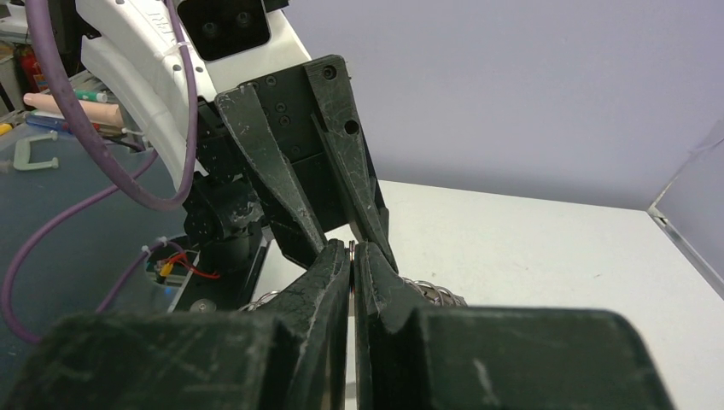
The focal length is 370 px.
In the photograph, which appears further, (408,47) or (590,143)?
(590,143)

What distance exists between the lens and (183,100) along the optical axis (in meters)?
0.33

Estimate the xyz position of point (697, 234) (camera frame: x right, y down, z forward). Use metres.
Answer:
(0.623, 0.055, 0.673)

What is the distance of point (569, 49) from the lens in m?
0.60

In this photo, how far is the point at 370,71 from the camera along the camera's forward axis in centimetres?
64.2

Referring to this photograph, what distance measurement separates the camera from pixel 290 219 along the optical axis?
198 millimetres

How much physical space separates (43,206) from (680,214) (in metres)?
1.12

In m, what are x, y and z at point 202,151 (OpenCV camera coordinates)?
(-0.143, -0.048, 0.337)

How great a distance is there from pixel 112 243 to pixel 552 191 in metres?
0.80

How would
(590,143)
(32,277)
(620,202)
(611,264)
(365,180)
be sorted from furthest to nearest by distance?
(620,202) > (590,143) > (611,264) > (32,277) > (365,180)

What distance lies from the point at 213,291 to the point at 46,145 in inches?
19.76

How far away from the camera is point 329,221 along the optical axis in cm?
23.1

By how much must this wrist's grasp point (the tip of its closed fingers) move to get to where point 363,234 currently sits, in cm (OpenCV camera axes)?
(0.5, -0.4, 3.0)

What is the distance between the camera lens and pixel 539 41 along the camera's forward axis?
23.51 inches

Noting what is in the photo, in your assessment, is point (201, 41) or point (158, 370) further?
point (201, 41)

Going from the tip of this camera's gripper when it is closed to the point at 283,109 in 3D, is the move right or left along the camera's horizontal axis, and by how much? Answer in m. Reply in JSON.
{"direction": "left", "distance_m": 0.039}

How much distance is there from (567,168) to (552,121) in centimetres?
11.7

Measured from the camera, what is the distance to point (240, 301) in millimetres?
462

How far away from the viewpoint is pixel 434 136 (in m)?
0.71

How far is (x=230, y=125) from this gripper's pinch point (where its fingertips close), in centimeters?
9.4

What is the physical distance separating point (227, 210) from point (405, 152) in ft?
1.38

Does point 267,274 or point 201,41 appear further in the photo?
point 267,274

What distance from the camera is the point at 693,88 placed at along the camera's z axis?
62.7 cm

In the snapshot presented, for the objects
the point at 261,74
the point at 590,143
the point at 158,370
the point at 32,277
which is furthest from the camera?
the point at 590,143

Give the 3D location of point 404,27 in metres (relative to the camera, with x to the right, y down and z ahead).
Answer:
(0.073, -0.285, 0.596)

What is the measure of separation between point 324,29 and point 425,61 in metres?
0.18

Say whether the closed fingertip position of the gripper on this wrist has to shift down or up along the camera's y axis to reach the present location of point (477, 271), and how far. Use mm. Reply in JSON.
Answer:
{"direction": "down", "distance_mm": 83}
